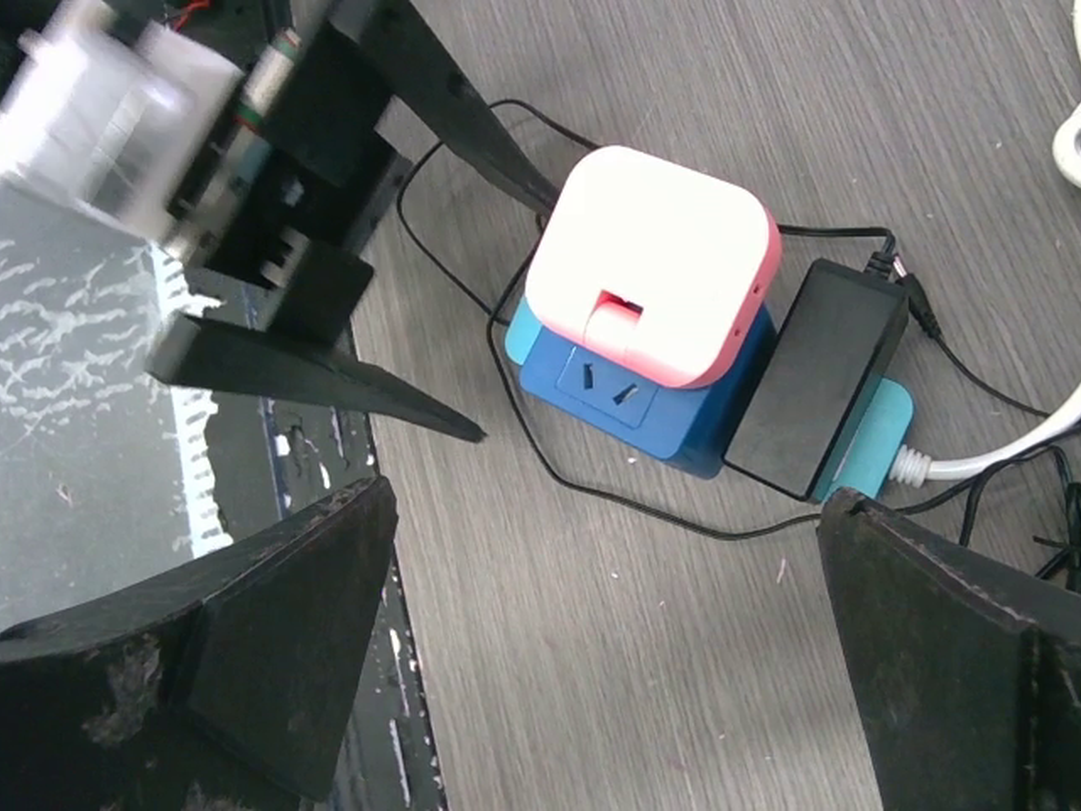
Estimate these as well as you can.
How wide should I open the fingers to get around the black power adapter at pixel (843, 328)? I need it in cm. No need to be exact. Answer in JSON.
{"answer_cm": 3}

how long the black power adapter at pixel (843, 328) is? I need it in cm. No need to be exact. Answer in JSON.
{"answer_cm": 7}

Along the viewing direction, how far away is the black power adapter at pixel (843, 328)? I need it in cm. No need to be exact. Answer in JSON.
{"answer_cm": 22}

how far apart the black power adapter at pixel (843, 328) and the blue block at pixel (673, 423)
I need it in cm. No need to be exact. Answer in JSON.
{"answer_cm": 6}

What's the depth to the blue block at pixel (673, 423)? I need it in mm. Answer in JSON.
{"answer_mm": 211}

